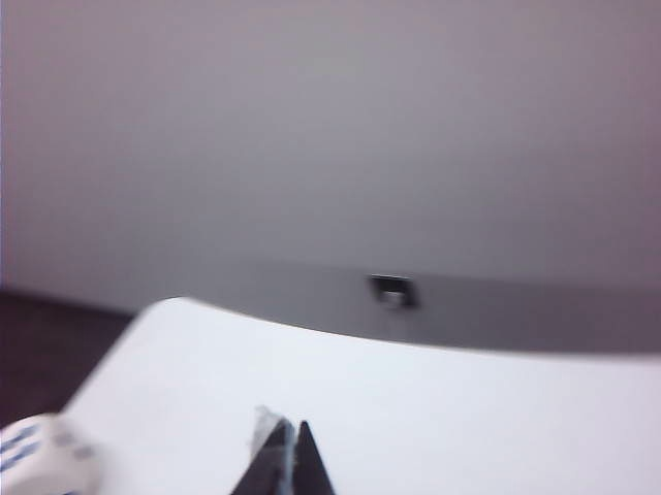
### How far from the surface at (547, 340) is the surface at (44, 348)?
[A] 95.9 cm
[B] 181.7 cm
[B]

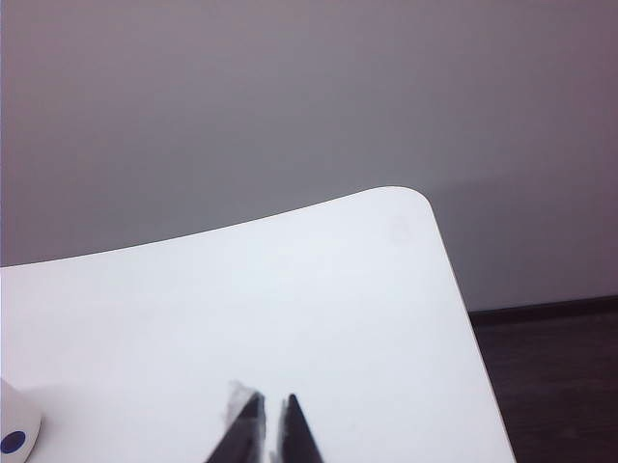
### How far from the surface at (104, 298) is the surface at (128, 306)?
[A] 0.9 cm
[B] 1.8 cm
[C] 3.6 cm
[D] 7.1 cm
[C]

